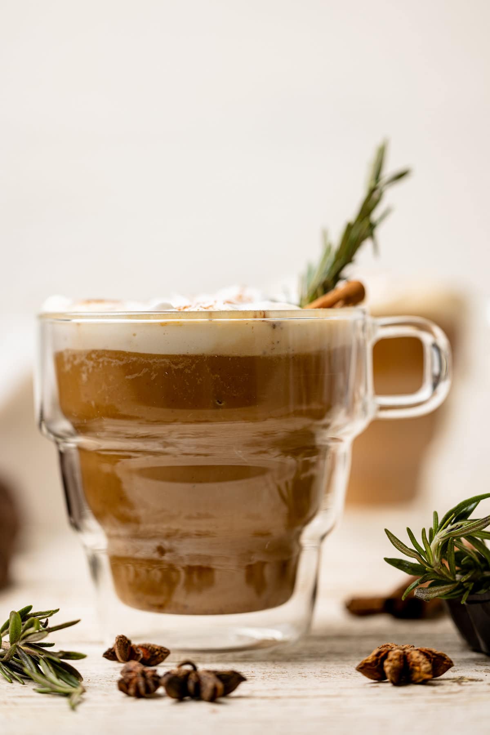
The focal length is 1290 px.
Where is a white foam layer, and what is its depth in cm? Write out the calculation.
Position in the image: (197, 326)
Opposite edges: (43, 326), (355, 326)
Size in pixels = 355 - 43 = 312 px
Physical size ≈ 8.3 cm
Depth = focal length * physical size / size in pixels = 1290 * 8.3 / 312 = 34.3 cm
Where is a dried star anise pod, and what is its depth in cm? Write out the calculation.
Position in the image: (404, 664)
Opposite edges: (355, 667), (453, 664)
Size in pixels = sqrt((453 - 355)^2 + (667 - 664)^2) = 98 px
Physical size ≈ 2.4 cm
Depth = focal length * physical size / size in pixels = 1290 * 2.4 / 98 = 31.6 cm
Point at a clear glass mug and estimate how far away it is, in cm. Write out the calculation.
Position in the image: (215, 458)
Opposite edges: (98, 596), (353, 308)
Size in pixels = sqrt((353 - 98)^2 + (596 - 308)^2) = 385 px
Physical size ≈ 10.6 cm
Depth = focal length * physical size / size in pixels = 1290 * 10.6 / 385 = 35.5 cm
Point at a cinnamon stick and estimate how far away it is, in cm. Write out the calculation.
Position in the image: (340, 296)
Opposite edges: (305, 308), (364, 289)
Size in pixels = sqrt((364 - 305)^2 + (308 - 289)^2) = 62 px
Physical size ≈ 1.8 cm
Depth = focal length * physical size / size in pixels = 1290 * 1.8 / 62 = 37.5 cm
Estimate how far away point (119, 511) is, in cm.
36.0
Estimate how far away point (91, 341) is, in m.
0.350
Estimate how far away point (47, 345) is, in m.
0.367
